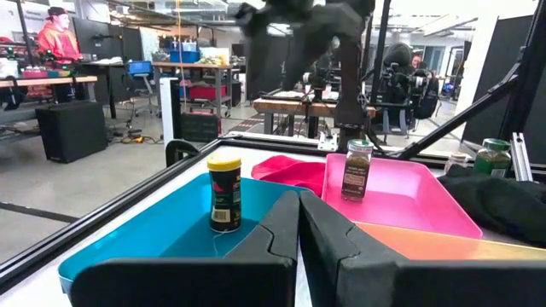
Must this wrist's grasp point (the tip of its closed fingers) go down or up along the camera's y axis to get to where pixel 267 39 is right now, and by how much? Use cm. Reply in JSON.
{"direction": "up", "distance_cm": 17.6}

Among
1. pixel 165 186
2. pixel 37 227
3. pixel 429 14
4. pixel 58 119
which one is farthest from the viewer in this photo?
pixel 429 14

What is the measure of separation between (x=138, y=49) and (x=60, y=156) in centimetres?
245.4

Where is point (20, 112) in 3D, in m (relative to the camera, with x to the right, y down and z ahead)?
(-2.699, -0.454, 2.901)

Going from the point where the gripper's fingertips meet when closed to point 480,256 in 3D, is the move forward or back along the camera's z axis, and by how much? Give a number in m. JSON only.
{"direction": "forward", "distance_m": 0.187}

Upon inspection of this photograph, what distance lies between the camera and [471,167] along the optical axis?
2.037ft

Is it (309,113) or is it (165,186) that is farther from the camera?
(309,113)

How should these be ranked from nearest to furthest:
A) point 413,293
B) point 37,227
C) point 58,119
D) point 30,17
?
1. point 413,293
2. point 37,227
3. point 58,119
4. point 30,17

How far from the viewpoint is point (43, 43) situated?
323.0cm

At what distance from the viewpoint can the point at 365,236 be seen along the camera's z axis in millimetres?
68

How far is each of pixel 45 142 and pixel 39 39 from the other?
1328mm

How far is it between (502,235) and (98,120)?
12.048ft

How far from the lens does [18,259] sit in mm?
326

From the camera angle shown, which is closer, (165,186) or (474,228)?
(474,228)

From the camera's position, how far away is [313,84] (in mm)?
1797

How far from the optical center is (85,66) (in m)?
3.437

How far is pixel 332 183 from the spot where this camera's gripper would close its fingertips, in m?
0.472

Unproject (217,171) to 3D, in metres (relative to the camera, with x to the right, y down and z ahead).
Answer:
(-0.079, 0.022, 0.379)

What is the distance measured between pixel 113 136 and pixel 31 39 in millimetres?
1463

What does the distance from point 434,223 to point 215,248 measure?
0.335 metres

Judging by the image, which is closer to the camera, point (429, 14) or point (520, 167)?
point (520, 167)

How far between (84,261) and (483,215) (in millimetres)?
544

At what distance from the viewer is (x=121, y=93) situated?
435.7cm

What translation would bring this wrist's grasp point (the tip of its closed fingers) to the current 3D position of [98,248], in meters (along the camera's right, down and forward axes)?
(-0.188, 0.075, 0.167)

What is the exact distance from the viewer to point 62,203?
7.008 feet

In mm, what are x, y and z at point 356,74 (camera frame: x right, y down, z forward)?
(182, -182, 618)

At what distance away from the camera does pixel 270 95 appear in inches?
85.25
